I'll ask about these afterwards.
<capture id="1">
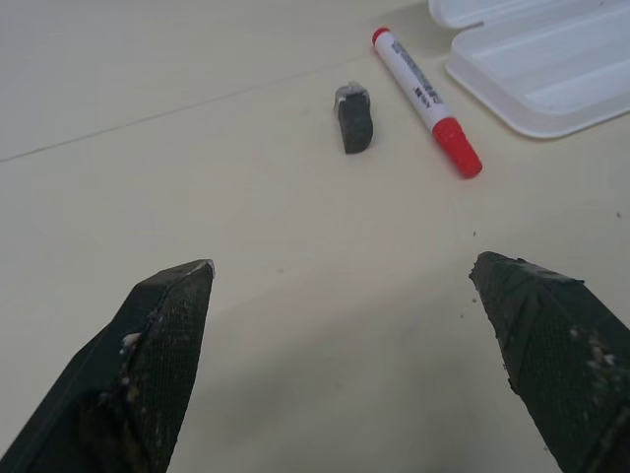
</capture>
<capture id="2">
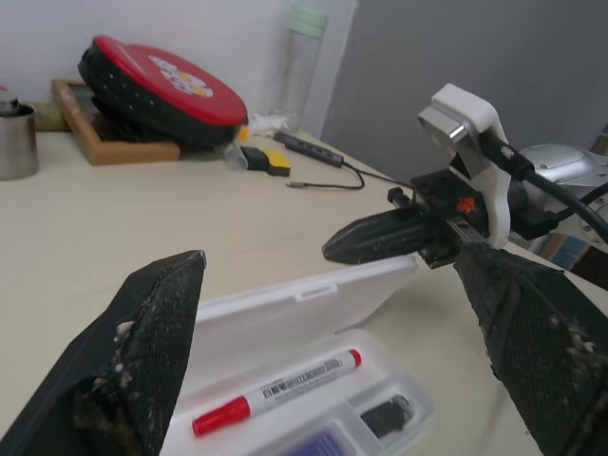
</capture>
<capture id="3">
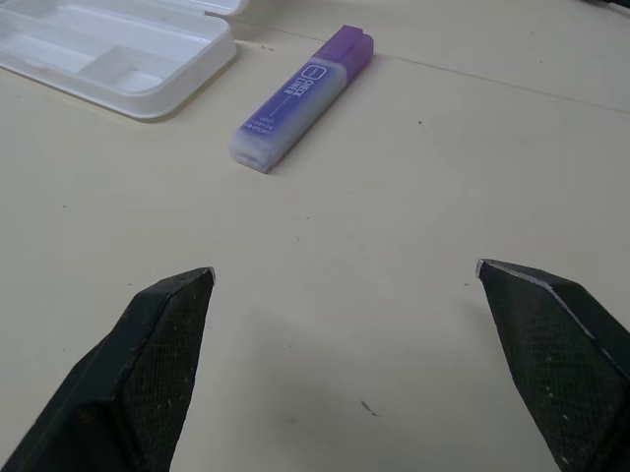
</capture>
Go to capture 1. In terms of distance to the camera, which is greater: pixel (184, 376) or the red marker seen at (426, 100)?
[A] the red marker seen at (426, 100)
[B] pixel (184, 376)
[A] the red marker seen at (426, 100)
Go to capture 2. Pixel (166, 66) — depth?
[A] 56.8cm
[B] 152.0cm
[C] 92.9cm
[A] 56.8cm
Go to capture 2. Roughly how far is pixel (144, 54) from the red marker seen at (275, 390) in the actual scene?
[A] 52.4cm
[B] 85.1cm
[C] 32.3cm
[A] 52.4cm
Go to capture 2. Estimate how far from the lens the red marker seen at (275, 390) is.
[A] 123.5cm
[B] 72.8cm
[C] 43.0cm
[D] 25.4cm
[D] 25.4cm
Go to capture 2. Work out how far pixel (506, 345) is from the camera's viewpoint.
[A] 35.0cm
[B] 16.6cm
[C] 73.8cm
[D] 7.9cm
[D] 7.9cm
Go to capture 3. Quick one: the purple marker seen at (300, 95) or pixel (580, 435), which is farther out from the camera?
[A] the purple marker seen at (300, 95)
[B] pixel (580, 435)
[A] the purple marker seen at (300, 95)
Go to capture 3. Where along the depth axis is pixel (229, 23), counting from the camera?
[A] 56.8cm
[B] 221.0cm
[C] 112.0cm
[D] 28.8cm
[D] 28.8cm
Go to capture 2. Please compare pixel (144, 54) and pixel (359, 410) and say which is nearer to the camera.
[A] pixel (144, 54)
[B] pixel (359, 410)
[B] pixel (359, 410)
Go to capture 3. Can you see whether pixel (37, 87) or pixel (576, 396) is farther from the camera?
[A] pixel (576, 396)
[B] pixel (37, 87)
[B] pixel (37, 87)
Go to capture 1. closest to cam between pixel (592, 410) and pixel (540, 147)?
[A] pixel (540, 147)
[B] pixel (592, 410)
[B] pixel (592, 410)
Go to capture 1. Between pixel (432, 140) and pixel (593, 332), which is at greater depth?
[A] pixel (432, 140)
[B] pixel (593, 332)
[A] pixel (432, 140)
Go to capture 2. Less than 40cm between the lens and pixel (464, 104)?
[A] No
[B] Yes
[B] Yes
